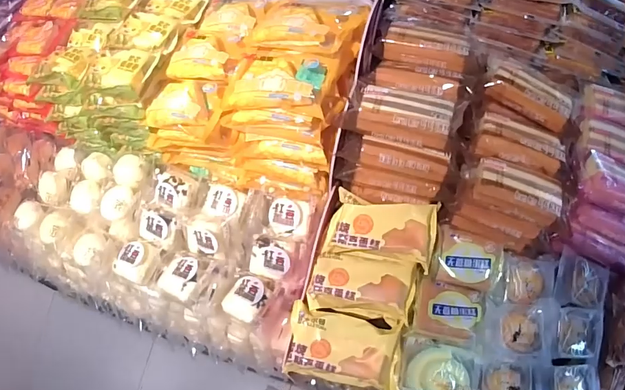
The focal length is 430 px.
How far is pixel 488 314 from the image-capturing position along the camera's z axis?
0.504m

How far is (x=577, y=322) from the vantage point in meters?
0.478

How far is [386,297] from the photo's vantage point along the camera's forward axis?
49.8 cm

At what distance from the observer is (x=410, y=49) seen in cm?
53.9

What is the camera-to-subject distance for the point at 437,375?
0.462m

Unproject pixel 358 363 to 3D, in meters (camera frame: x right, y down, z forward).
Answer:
(0.054, 0.201, 0.480)

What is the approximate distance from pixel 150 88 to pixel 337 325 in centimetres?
43.3

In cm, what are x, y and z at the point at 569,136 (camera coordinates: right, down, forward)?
(34.1, -8.7, 49.1)

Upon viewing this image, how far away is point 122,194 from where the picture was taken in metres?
0.657

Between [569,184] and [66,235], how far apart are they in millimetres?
747

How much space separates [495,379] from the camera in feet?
1.544

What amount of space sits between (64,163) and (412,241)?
0.639 meters

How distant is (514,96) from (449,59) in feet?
0.328

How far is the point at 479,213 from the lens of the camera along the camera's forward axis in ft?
1.670

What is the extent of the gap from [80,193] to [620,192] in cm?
82.6

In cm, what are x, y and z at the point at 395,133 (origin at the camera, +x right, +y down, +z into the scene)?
(9.9, -7.5, 50.1)

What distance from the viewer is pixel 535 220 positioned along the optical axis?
0.465 meters
